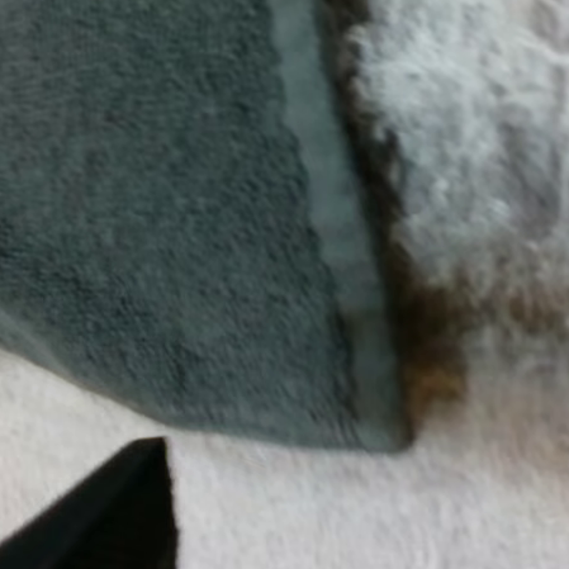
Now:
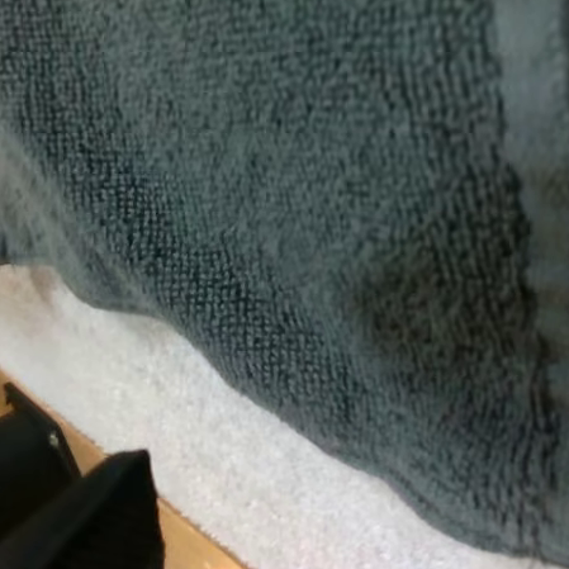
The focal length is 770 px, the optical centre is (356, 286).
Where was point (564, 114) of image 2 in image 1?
[324, 89]
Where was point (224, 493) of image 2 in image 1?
hidden
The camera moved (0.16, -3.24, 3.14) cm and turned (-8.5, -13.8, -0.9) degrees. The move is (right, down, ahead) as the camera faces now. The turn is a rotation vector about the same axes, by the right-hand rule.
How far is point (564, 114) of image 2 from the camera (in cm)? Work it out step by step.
Match in image 1: (324, 89)
Lens distortion: small
With the camera's turn undone = (324, 89) rotated by (8.5, 13.8, 0.9) degrees = (519, -44)
Disparity in y = -44 - 114 = -158 px
Pixels from centre = -44 - 286 = -330 px
Depth = (focal length · move down - pixels from centre · move ahead) / disparity = (770 · (-3.24) - (-330) · 3.14) / (-158) = (-2494.8 - (-1036.2)) / (-158) = -1458.6 / (-158) = 9.2 cm
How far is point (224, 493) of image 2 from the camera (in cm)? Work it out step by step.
Match in image 1: hidden, so can't triangulate
Depth by eye ≈ 26.1 cm
